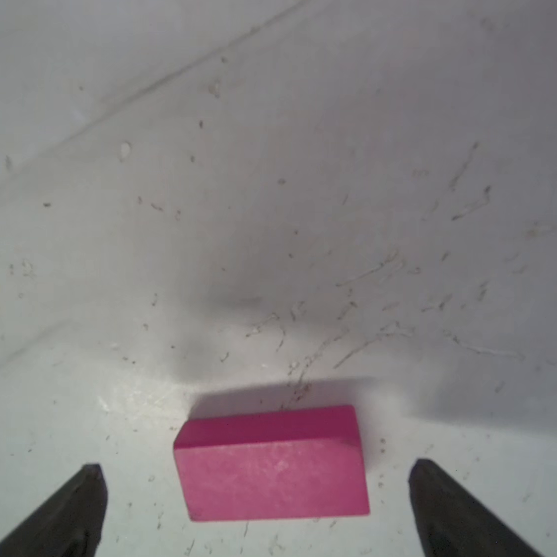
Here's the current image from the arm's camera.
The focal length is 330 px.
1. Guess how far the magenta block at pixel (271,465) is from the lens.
I'd say 4.2 inches.
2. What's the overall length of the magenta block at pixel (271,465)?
2.4 inches end to end.
